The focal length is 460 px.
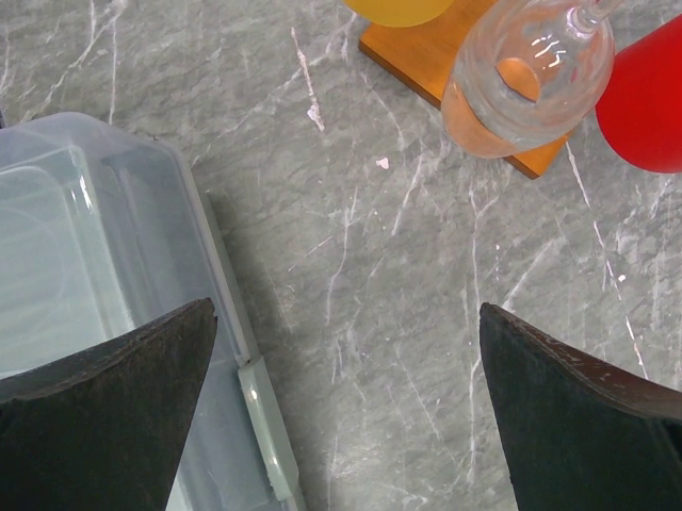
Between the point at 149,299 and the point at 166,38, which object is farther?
the point at 166,38

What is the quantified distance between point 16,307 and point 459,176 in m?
0.360

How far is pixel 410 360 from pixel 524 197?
19.2 cm

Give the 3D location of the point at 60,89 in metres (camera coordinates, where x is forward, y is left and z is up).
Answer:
(0.442, 0.263, 0.156)

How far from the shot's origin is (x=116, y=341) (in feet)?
0.353

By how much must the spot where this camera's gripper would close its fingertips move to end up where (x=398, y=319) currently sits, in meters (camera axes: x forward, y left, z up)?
(0.284, -0.053, -0.042)

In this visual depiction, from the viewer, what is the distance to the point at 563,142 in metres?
0.422

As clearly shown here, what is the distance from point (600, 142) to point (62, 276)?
464mm

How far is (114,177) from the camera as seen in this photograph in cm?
25.4

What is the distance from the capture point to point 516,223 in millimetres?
438

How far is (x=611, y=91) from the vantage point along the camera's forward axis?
9.87 inches

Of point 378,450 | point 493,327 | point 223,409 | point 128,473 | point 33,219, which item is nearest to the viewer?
point 128,473

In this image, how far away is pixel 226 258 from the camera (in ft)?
1.341

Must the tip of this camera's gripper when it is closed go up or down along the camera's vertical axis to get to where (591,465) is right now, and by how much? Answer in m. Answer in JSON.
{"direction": "down", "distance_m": 0.017}

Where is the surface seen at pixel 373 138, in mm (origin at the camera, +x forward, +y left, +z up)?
(441, -32, 112)

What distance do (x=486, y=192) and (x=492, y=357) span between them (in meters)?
0.335

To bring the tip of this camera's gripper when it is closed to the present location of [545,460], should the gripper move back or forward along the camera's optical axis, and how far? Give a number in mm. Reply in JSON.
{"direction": "back", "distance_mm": 56}

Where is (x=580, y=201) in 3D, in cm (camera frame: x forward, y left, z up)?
(43.9, -23.5, 5.3)

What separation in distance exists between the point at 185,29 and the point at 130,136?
0.724 ft

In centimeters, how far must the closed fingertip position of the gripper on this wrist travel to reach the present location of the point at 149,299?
14.0

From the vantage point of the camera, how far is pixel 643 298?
0.435 meters

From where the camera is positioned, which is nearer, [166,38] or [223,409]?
[223,409]

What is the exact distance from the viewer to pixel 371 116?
0.442 metres

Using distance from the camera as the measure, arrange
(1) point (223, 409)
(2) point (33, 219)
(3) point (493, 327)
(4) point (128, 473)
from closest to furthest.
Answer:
(4) point (128, 473) → (3) point (493, 327) → (2) point (33, 219) → (1) point (223, 409)

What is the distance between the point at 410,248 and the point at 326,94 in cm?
16.9

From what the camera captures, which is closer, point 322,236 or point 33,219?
point 33,219

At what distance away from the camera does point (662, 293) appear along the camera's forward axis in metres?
0.435
